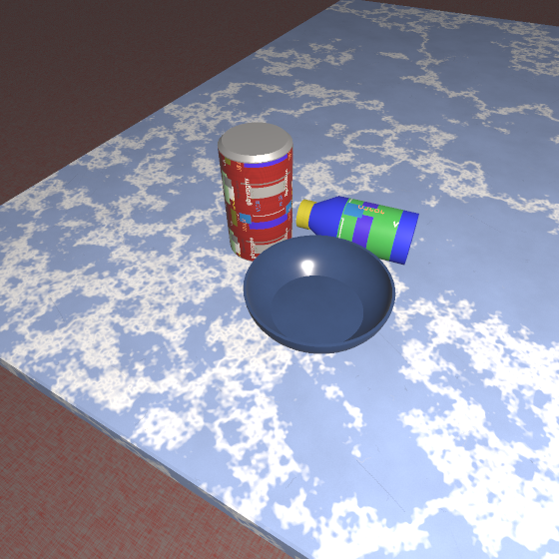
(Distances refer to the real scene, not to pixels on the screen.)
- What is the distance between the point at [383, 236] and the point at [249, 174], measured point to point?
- 140 millimetres.
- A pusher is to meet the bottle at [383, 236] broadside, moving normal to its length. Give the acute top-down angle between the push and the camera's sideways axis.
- 67°.
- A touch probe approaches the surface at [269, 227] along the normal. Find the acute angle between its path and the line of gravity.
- 90°.
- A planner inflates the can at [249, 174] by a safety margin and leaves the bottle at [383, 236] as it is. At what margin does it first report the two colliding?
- 4 millimetres.
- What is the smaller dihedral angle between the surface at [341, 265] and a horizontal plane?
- 49°.
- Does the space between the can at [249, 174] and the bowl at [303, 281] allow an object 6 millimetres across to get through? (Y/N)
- Y.
